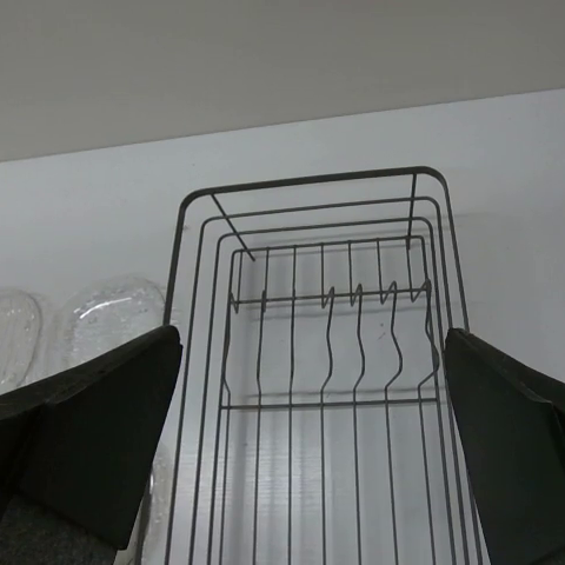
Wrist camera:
- What is the depth gap between the gripper fingertips and the dish rack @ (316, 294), along the approach direction only?
- roughly 225 mm
